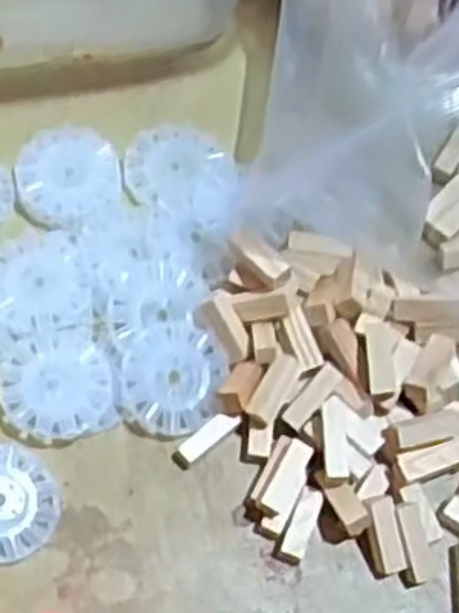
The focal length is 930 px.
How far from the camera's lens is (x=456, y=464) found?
1.071 ft

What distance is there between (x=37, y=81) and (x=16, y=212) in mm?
66

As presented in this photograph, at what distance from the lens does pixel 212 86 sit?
15.79 inches

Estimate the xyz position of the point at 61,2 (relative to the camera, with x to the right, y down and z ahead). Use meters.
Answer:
(-0.073, -0.129, 0.417)

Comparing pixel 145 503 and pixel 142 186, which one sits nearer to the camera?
pixel 145 503

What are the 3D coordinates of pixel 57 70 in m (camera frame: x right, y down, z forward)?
(-0.072, -0.097, 0.401)

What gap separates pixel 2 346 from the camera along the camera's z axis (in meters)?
0.330

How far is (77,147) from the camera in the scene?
369 mm

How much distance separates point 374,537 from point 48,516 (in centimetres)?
10.9

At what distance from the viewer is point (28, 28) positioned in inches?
16.06

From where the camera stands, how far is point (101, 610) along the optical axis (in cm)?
29.6

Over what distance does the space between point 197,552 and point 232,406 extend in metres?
0.052

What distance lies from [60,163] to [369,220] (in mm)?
119

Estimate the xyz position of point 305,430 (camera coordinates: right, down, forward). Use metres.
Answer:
(0.026, 0.043, 0.320)

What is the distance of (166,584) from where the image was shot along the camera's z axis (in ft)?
0.995

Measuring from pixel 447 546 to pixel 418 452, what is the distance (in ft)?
0.114

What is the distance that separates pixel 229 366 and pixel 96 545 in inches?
3.13

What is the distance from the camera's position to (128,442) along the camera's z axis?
0.327 meters

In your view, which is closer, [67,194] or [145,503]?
[145,503]

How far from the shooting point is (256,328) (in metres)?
0.339
